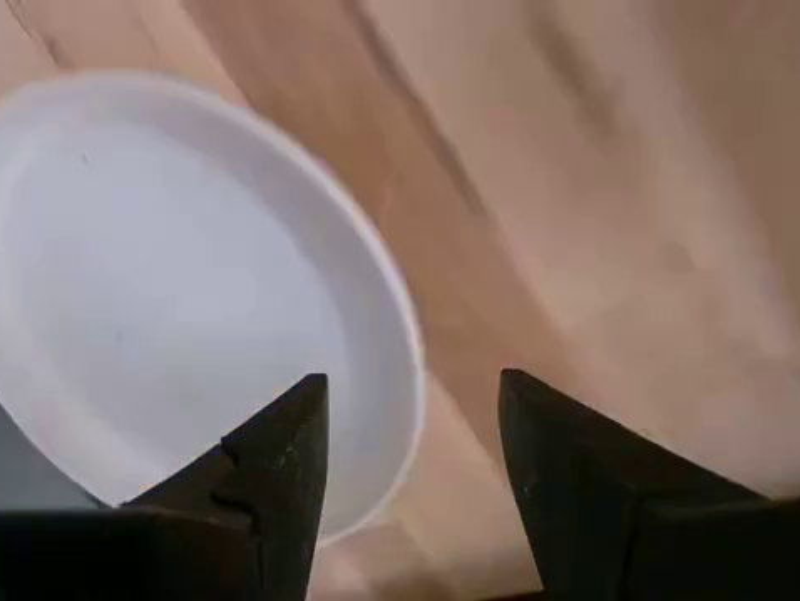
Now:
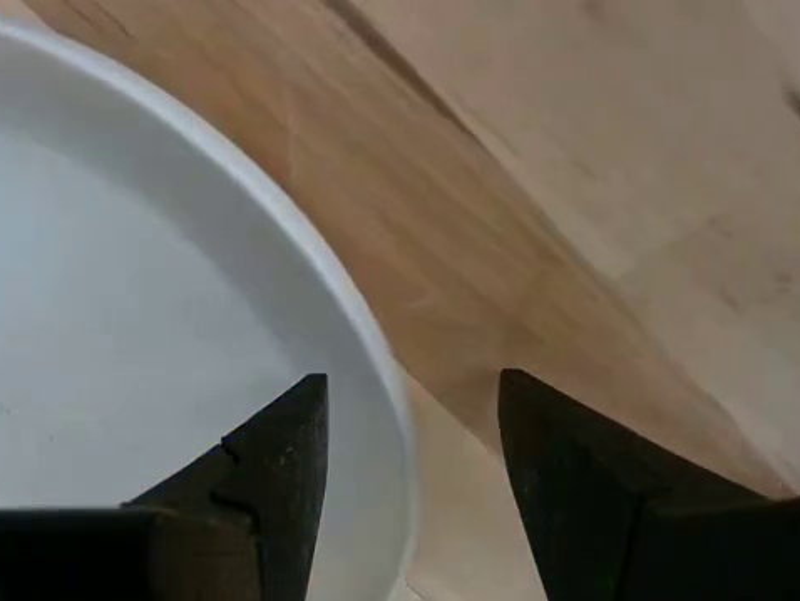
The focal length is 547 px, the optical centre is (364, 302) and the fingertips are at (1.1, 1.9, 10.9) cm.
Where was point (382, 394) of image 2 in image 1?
[411, 383]
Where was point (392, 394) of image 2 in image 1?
[419, 383]
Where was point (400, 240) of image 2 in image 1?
[439, 271]
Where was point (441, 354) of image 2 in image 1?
[458, 359]
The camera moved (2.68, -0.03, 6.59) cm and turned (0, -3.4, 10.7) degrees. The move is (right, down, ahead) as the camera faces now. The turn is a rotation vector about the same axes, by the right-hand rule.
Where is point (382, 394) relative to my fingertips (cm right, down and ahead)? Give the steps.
In image 1: (411, 383)
Lens distortion: small
Corrected for the turn = (411, 383) rotated by (0, 3.4, -10.7) degrees = (458, 370)
Parallax in x = 458 - 382 = 76 px
Pixels from centre = 458 - 364 = 94 px
Depth = (focal length * move right - pixels from centre * move ahead) / parallax = (547 * 2.68 - 94 * 6.59) / 76 = (1465.96 - 619.46) / 76 = 846.5 / 76 = 11.1 cm
Right of the camera = (x - centre x) * depth / focal length = (382 - 364) * 11.1 / 547 = 0.4 cm
Down from the camera = (y - centre y) * depth / focal length = (394 - 302) * 11.1 / 547 = 1.9 cm
Offset = (right, down, depth) - fingertips = (0.4, 1.9, 11.1) - (1.1, 1.9, 10.9) = (-0.7, 0.0, 0.2) cm
Would the fingertips close on that exact spot? yes
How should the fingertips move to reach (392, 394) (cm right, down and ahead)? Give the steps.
In image 1: (419, 383)
Lens distortion: small
Corrected for the turn = (419, 383) rotated by (0, 3.4, -10.7) degrees = (466, 369)
Parallax in x = 466 - 392 = 74 px
Pixels from centre = 466 - 364 = 102 px
Depth = (focal length * move right - pixels from centre * move ahead) / parallax = (547 * 2.68 - 102 * 6.59) / 74 = (1465.96 - 672.18) / 74 = 793.78 / 74 = 10.7 cm
Right of the camera = (x - centre x) * depth / focal length = (392 - 364) * 10.7 / 547 = 0.5 cm
Down from the camera = (y - centre y) * depth / focal length = (394 - 302) * 10.7 / 547 = 1.8 cm
Offset = (right, down, depth) - fingertips = (0.5, 1.8, 10.7) - (1.1, 1.9, 10.9) = (-0.6, -0.1, -0.2) cm
Would the fingertips close on that exact spot? yes
